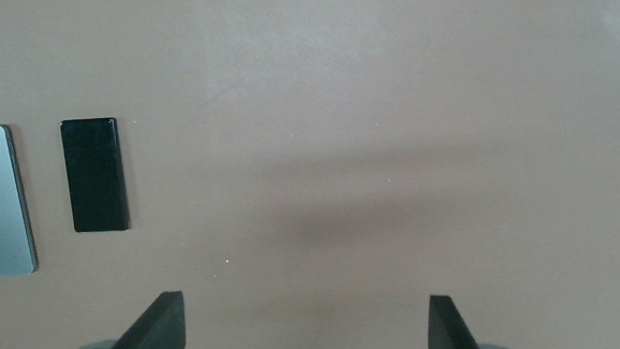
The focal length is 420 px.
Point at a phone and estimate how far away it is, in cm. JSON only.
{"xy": [89, 140], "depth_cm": 55.7}
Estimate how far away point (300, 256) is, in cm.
59.8
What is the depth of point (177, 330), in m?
0.146
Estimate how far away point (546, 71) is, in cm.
56.7
